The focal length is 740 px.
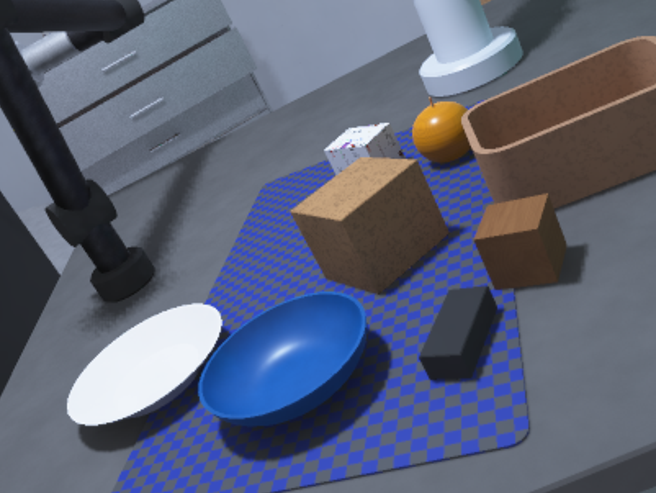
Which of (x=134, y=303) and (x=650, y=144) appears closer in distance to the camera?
(x=650, y=144)

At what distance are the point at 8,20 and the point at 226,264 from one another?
12.62 inches

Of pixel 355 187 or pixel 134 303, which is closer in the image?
pixel 355 187

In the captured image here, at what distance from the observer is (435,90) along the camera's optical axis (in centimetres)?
94.3

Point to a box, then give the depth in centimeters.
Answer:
[372,221], 59.4 centimeters

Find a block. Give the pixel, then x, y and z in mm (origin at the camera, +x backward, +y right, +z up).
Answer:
(521, 243), at (-512, 130, 2)

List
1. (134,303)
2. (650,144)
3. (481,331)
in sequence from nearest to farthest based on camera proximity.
(481,331) < (650,144) < (134,303)

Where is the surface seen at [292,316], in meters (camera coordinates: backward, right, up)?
(-0.594, -0.029, -0.056)

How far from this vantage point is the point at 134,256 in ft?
2.798

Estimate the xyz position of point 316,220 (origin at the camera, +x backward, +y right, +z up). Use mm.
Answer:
(-610, -10, 21)

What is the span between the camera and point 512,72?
35.82 inches

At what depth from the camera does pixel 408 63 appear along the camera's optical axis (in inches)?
45.34

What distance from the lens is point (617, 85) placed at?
672 mm

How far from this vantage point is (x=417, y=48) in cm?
119.8

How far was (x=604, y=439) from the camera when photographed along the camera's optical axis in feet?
1.290

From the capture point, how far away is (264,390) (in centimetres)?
55.6

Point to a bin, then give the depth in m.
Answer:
[596,136], 0.574 m

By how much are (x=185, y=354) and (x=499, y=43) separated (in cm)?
53.9

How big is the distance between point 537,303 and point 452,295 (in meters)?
0.056

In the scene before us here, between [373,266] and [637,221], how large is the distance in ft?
0.637
